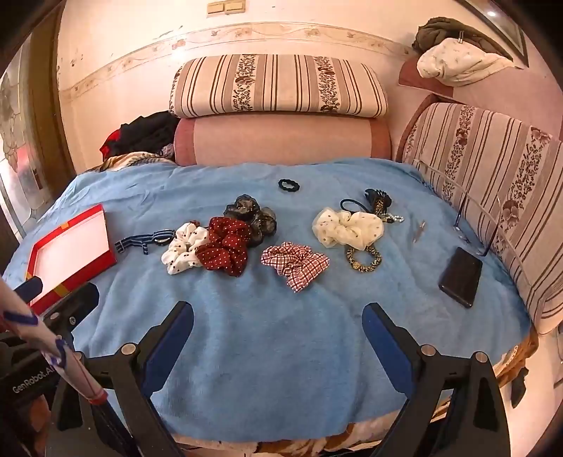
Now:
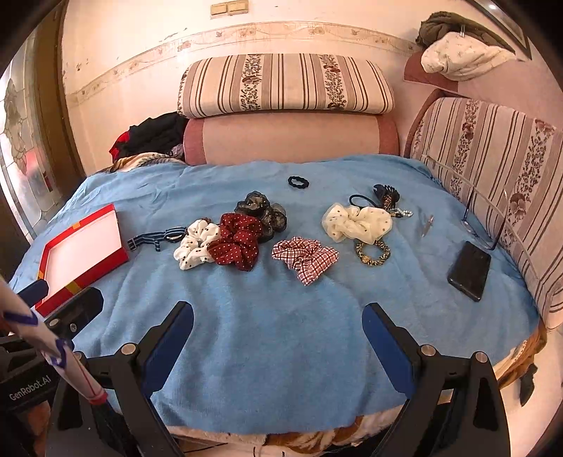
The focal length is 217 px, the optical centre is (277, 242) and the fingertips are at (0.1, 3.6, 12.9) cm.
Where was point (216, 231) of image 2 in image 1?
[205, 234]
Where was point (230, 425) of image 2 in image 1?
[221, 433]
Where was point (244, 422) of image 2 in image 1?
[235, 431]
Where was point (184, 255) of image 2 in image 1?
[172, 259]
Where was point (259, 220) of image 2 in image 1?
[249, 224]
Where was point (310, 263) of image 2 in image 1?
[300, 269]
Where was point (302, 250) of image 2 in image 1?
[292, 256]
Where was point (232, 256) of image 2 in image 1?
[221, 261]
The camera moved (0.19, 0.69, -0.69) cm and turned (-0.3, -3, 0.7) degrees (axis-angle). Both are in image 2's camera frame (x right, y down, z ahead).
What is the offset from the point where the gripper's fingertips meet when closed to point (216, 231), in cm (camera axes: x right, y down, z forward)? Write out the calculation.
Same point in image 1: (205, 234)
Lens distortion: small
With the camera's turn undone = (205, 234) rotated by (0.3, 3, -0.7) degrees = (217, 234)
Disparity in y = 234 - 231 = 3 px, too small to triangulate
Depth ≈ 34.8 cm
Right of the camera ≈ -10.1 cm
Down from the camera ≈ -1.9 cm
From the fingertips = (right, down, depth) - fingertips = (-10.1, -1.9, 34.8) - (0.1, 3.6, 12.9) = (-10.2, -5.5, 21.9) cm
Between the fingers? no
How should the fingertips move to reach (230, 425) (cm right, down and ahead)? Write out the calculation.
Same point in image 1: (221, 433)
Lens distortion: too large to triangulate
Depth ≈ 16.2 cm
Right of the camera ≈ -5.0 cm
Down from the camera ≈ 19.1 cm
From the fingertips = (right, down, depth) - fingertips = (-5.0, 19.1, 16.2) - (0.1, 3.6, 12.9) = (-5.1, 15.5, 3.3) cm
Between the fingers? no
